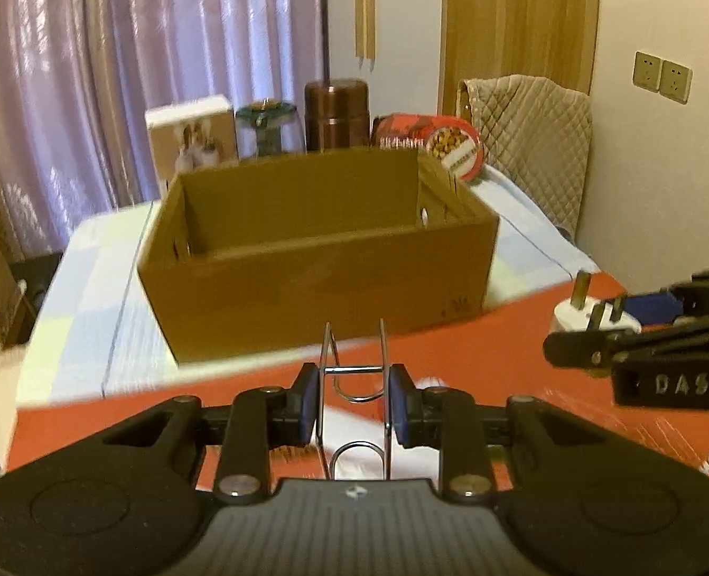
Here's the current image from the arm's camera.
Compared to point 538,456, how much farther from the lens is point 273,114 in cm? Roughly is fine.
49 cm

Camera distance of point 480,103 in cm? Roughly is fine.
70 cm

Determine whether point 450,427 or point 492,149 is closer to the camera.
point 450,427

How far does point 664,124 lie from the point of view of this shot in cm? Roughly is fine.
66 cm

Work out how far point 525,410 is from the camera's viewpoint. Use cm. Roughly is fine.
9 cm

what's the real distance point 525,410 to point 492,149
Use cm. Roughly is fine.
79 cm

